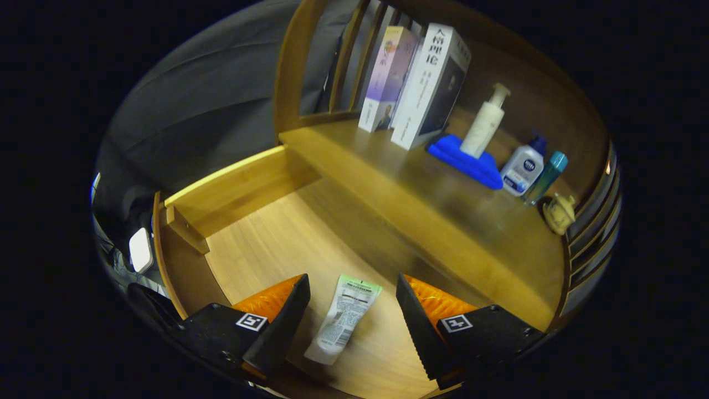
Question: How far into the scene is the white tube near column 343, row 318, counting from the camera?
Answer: about 6.7 inches

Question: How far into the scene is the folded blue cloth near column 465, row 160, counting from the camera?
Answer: about 9.0 inches

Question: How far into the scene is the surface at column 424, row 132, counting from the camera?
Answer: about 9.6 inches

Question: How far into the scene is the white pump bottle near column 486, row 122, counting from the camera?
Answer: about 8.4 inches

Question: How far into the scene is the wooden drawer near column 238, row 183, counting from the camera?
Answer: about 8.0 inches

